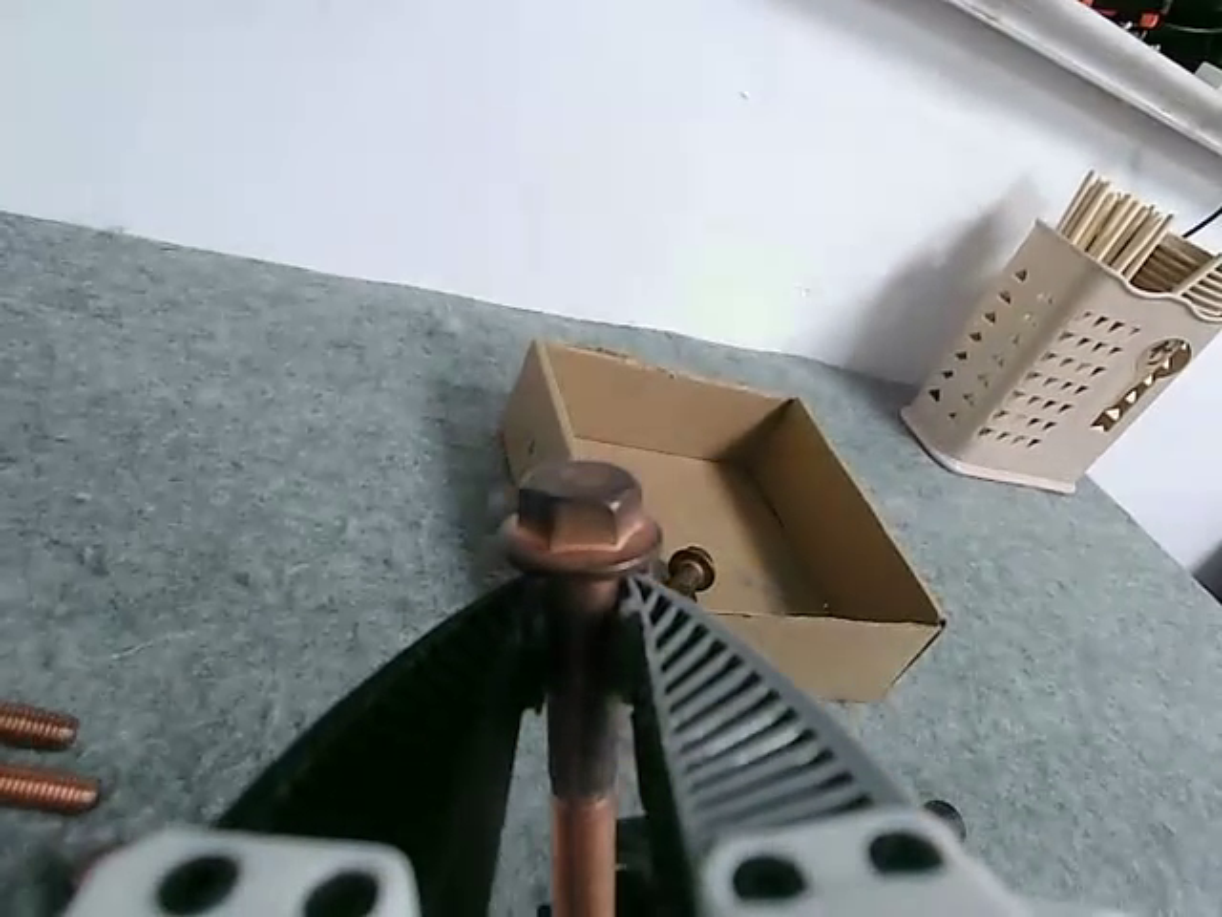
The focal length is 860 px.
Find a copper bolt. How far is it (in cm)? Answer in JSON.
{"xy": [27, 726], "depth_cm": 21.9}
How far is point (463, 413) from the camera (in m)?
0.42
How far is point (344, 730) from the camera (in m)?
0.09
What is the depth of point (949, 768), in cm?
36.1
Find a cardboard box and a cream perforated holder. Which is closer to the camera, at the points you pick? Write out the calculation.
Cardboard box: at (736, 467), depth ≈ 47.7 cm
Cream perforated holder: at (1066, 348), depth ≈ 52.9 cm
Depths: 47.7 < 52.9
Closer to the camera: cardboard box
